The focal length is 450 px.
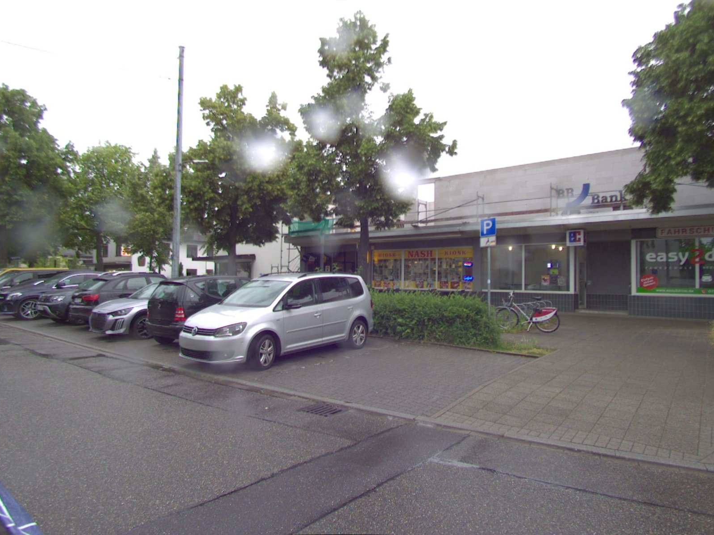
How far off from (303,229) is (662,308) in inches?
715

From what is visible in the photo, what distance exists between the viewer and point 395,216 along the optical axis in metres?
16.2

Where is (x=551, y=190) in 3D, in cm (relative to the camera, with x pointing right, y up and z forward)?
(813, 315, 1887)

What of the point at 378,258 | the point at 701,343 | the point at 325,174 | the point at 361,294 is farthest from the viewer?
the point at 378,258

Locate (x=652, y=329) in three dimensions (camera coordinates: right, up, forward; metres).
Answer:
(8.51, -1.74, 13.12)

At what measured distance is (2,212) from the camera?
25513 millimetres

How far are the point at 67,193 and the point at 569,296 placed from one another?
97.8ft

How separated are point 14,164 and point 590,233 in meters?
29.8

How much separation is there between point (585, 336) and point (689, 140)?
5010 millimetres

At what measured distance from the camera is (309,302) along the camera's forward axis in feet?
29.9

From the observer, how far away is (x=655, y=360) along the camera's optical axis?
8.35 m

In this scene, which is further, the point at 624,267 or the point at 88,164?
the point at 88,164

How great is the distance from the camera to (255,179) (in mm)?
20622

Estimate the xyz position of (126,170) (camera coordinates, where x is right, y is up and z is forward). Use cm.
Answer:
(-1809, 738, 3443)

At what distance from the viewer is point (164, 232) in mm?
29307

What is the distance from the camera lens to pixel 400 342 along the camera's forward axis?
10.7 meters

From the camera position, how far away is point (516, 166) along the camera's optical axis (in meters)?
19.9

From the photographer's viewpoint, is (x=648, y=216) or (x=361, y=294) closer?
(x=361, y=294)

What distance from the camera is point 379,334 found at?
11353 mm

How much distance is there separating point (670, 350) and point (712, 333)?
156 inches

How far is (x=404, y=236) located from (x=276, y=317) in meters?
15.2

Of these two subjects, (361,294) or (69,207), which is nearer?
(361,294)

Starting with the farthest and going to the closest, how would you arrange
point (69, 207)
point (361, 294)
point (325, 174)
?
point (69, 207), point (325, 174), point (361, 294)
